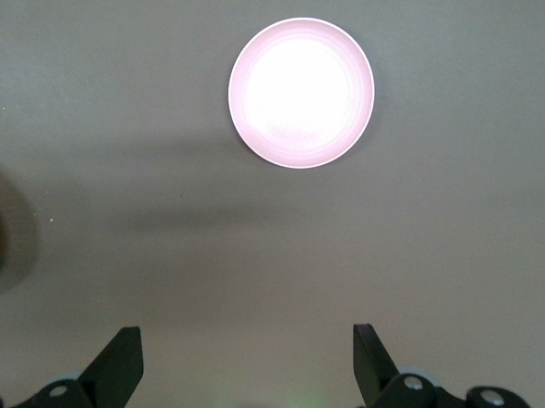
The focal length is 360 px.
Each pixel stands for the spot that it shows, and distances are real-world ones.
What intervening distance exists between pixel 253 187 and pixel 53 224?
330mm

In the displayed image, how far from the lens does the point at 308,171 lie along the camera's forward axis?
53.4 cm

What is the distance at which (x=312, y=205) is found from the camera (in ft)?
1.801

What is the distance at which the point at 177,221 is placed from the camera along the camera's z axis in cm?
56.4

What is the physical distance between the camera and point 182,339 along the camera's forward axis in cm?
62.7

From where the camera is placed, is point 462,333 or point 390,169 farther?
point 462,333

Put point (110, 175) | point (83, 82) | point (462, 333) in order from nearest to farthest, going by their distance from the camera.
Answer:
point (83, 82), point (110, 175), point (462, 333)

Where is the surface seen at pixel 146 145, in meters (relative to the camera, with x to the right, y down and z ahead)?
(-0.188, -0.088, 0.531)

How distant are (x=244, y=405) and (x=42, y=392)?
2.116 feet

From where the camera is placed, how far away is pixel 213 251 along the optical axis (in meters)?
0.577

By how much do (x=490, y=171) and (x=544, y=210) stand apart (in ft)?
0.356

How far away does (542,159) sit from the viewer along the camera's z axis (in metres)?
0.516

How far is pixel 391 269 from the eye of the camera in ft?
1.884

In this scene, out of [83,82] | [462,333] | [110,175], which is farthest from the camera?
[462,333]

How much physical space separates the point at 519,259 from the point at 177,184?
1.789 feet

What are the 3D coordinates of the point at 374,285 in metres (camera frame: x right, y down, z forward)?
(0.165, 0.132, 0.584)

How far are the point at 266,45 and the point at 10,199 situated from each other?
0.465 metres

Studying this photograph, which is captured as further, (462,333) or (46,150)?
(462,333)

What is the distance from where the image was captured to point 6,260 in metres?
0.595

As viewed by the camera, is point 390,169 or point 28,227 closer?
point 390,169

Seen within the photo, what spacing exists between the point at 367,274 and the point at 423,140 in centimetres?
22.4

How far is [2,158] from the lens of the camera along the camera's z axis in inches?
21.43

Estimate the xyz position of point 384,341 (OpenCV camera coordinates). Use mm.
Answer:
(192, 236, 614)
